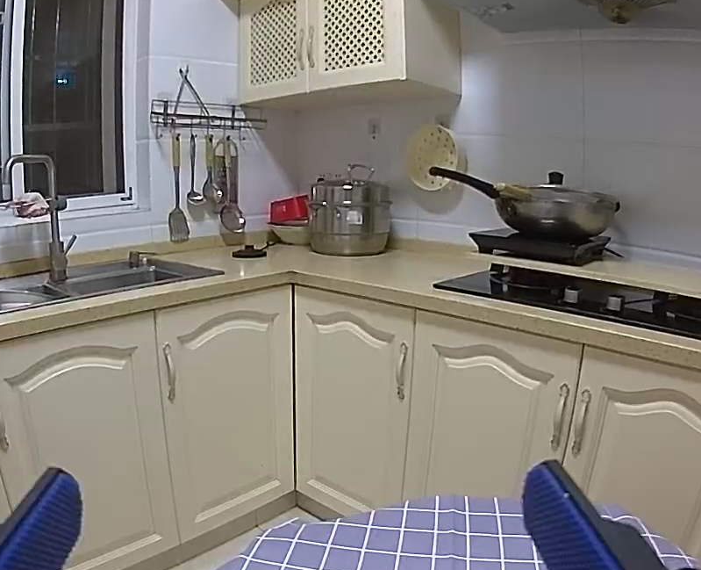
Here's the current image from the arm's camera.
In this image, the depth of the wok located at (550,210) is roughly 1.23 meters.
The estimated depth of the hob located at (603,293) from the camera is 1.08 meters.
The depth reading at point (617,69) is 1.34 meters.
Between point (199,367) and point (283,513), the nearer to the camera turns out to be point (199,367).
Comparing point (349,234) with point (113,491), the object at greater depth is point (349,234).
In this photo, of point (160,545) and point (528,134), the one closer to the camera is point (160,545).
